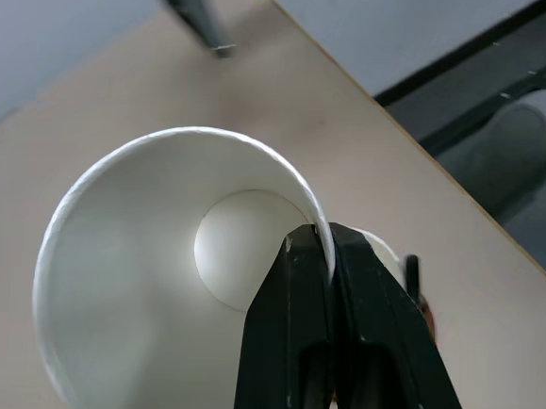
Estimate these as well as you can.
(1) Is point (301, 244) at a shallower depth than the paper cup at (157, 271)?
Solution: yes
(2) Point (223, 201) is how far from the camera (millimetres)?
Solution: 140
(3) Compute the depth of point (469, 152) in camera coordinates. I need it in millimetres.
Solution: 446
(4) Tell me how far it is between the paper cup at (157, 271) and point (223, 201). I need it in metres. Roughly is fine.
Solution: 0.03
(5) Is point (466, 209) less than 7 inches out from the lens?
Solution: no
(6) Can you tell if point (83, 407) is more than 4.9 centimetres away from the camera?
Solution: yes
